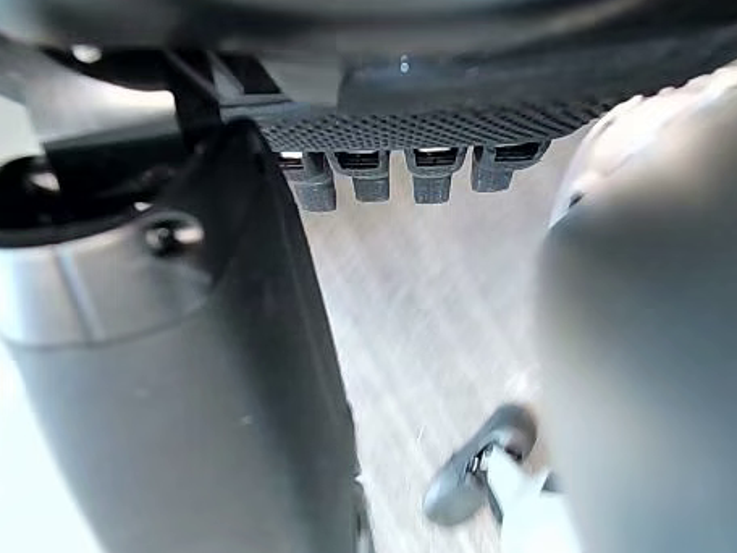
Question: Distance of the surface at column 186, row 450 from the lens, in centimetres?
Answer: about 5.2 centimetres

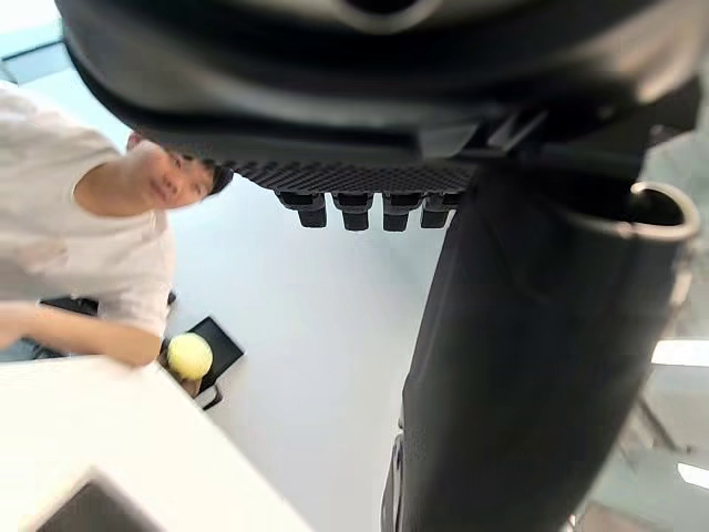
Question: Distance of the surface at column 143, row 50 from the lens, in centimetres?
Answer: about 4.0 centimetres

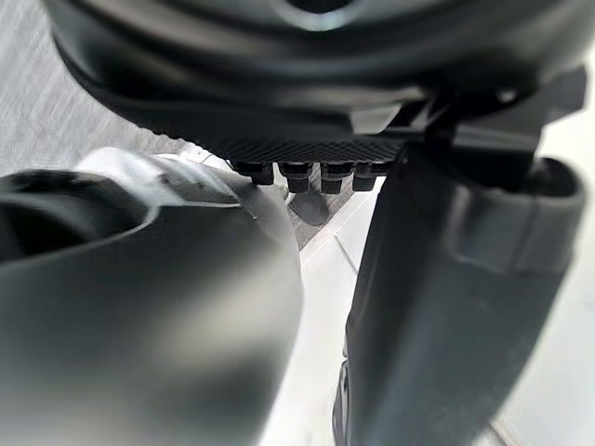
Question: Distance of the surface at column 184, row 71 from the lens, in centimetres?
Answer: about 5.1 centimetres

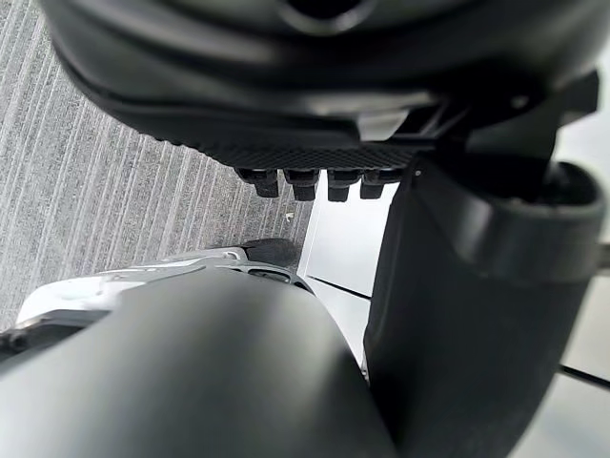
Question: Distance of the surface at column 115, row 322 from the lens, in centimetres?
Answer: about 7.2 centimetres

